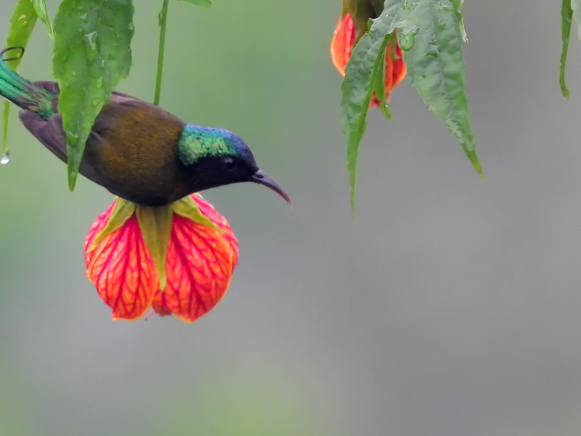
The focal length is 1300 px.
<question>What is the longest measurement of the orange-red flower @ (177,252) (centimeters)? A rough figure will do. Tell me briefly.</question>
<answer>I'd put the orange-red flower @ (177,252) at 5 centimetres.</answer>
<question>Camera-to-sunbird @ (133,143) range (centimeters)? A rough figure will do. Tell me briefly.</question>
<answer>Somewhere near 40 centimetres.</answer>
